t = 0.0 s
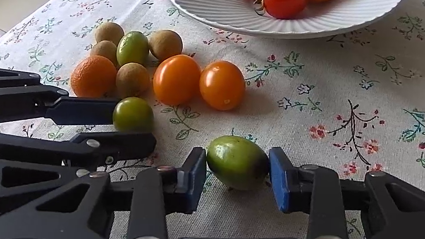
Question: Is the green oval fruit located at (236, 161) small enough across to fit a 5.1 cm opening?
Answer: Yes.

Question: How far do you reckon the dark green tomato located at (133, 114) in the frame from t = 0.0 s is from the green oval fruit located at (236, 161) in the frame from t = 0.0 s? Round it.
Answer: 8 cm.

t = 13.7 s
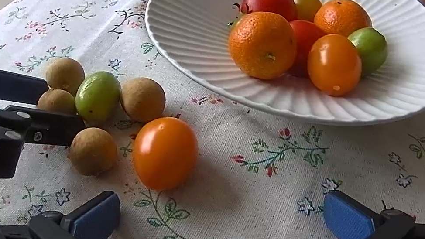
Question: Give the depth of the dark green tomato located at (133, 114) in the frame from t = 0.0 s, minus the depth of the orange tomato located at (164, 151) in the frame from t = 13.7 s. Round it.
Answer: 4 cm.

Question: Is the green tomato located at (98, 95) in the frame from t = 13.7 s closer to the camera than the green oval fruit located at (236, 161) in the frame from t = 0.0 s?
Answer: No.

